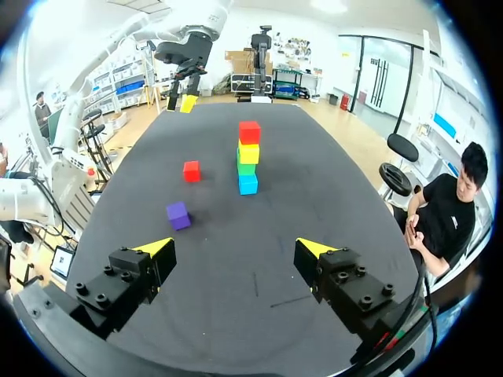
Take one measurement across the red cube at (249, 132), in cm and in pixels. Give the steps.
Physical size ≈ 3.4 cm
Edges: (239, 132), (260, 132)
Size in pixels = 260 − 239 = 21 px
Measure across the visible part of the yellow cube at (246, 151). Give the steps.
Physical size ≈ 3.2 cm
Edges: (239, 151), (258, 151)
Size in pixels = 258 − 239 = 19 px
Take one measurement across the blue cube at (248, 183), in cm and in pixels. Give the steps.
Physical size ≈ 3.5 cm
Edges: (248, 175), (249, 194)
Size in pixels = √((249 − 248)² + (194 − 175)²) = 19 px
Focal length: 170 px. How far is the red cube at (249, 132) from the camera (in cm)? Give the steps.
Distance = focal length × physical size / size in pixels = 170 × 3.4 / 21 = 27.5 cm
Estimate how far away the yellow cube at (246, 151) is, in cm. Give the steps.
Distance = focal length × physical size / size in pixels = 170 × 3.2 / 19 = 28.6 cm
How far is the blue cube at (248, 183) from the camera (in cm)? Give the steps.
Distance = focal length × physical size / size in pixels = 170 × 3.5 / 19 = 31.3 cm
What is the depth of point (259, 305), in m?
0.169
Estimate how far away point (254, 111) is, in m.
0.641
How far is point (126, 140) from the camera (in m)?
2.119
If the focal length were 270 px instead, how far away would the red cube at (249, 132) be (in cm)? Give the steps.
Distance = focal length × physical size / size in pixels = 270 × 3.4 / 21 = 43.7 cm
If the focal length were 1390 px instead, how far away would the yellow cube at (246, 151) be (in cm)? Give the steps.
Distance = focal length × physical size / size in pixels = 1390 × 3.2 / 19 = 234.1 cm
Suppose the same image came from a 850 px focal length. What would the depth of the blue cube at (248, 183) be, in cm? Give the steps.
Distance = focal length × physical size / size in pixels = 850 × 3.5 / 19 = 156.6 cm
